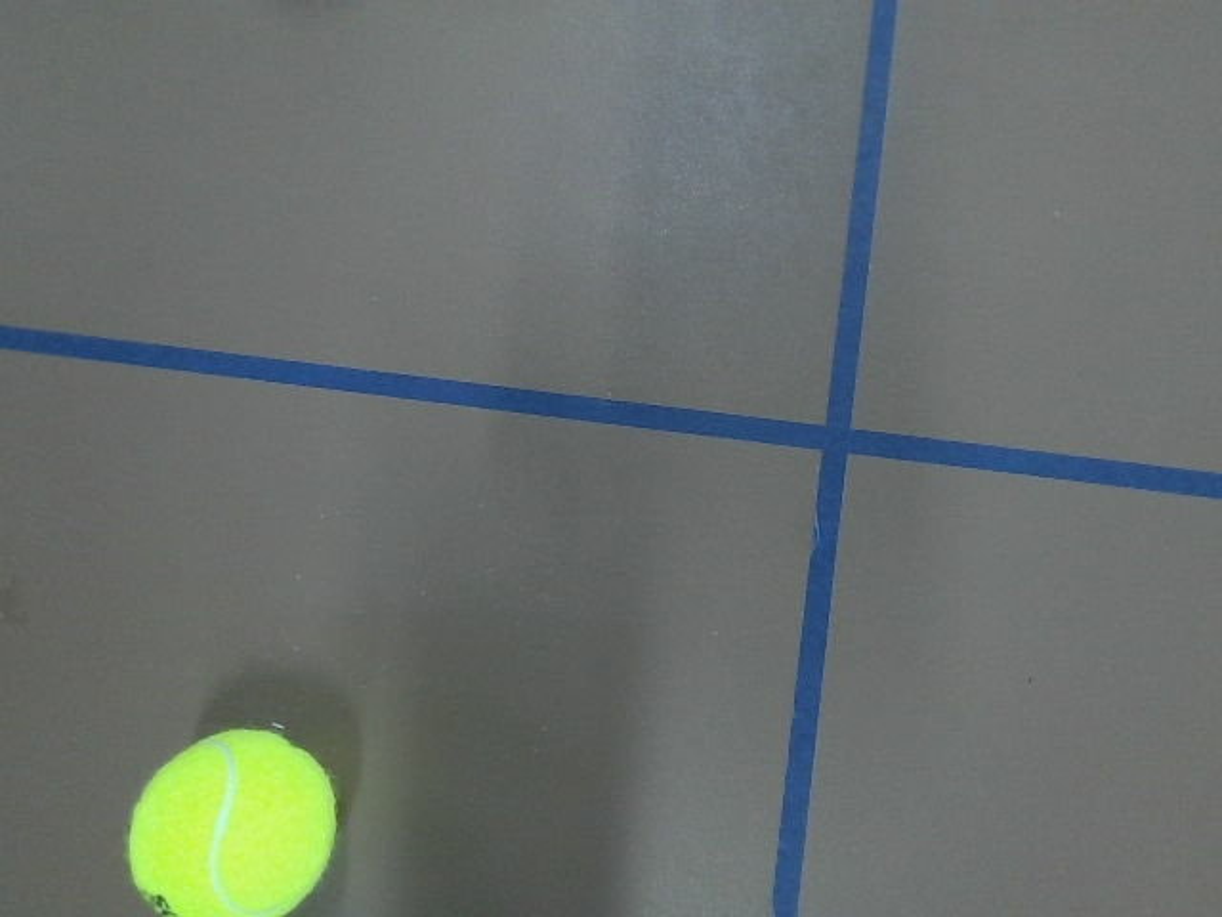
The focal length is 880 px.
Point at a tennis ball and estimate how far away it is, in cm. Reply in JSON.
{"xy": [231, 839], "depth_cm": 29.3}
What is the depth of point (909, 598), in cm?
34.8
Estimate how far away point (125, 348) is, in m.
0.376
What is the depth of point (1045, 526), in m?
0.348
